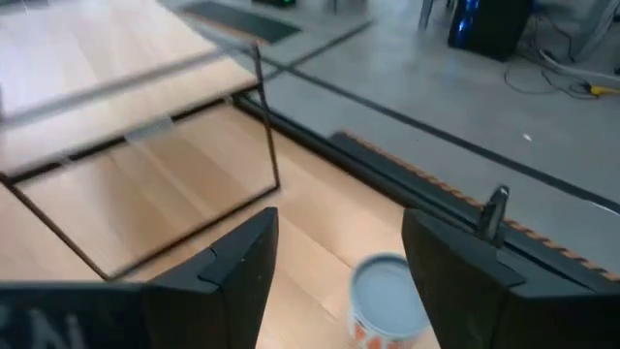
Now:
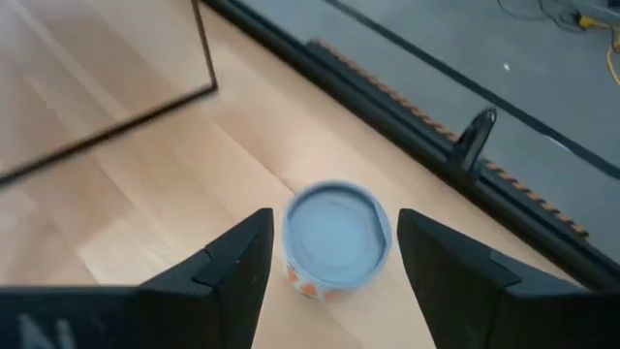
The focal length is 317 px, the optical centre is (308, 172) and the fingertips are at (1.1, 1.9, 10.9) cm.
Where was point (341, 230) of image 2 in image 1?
[395, 292]
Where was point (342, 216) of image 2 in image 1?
[395, 283]
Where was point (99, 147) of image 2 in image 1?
[194, 240]
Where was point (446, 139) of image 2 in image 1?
[476, 211]
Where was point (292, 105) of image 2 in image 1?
[338, 195]
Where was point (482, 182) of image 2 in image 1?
[509, 247]
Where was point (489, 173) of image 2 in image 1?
[514, 236]
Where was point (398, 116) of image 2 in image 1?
[428, 197]
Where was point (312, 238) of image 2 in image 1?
[373, 301]
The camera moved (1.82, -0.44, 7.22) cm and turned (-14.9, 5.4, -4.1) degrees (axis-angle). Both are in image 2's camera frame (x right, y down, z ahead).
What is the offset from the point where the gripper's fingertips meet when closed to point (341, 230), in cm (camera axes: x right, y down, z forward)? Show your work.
In image 1: (395, 292)
Lens distortion: small
Without the rotation = (395, 292) rotated by (14.9, -5.4, 4.1) degrees = (354, 207)
Parallax in y = 207 − 230 = -23 px
Pixels from centre = 207 − 172 = 35 px
Depth = (focal length × move down − pixels from centre × move ahead) ÷ parallax = (317 × (-0.44) − 35 × 7.22) ÷ (-23) = (-139.48 − 252.7) ÷ (-23) = -392.18 ÷ (-23) = 17.1 cm
Right of the camera = (x − centre x) × depth ÷ focal length = (341 − 308) × 17.1 ÷ 317 = 1.8 cm
Down from the camera = (y − centre y) × depth ÷ focal length = (230 − 172) × 17.1 ÷ 317 = 3.1 cm
Offset = (right, down, depth) − fingertips = (1.8, 3.1, 17.1) − (1.1, 1.9, 10.9) = (0.7, 1.2, 6.2) cm
Is that point where the fingertips would close? no
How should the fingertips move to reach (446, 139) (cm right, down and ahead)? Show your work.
In image 1: (476, 211)
Lens distortion: small, but the shift is too small to rely on once the turn is undone
Estimated depth ≈ 27.5 cm
Right of the camera = (x − centre x) × depth ÷ focal length = (446 − 308) × 27.5 ÷ 317 = 12.0 cm
Down from the camera = (y − centre y) × depth ÷ focal length = (139 − 172) × 27.5 ÷ 317 = -2.9 cm
Offset = (right, down, depth) − fingertips = (12.0, -2.9, 27.5) − (1.1, 1.9, 10.9) = (10.9, -4.8, 16.6) cm
Is that point where the fingertips would close? no
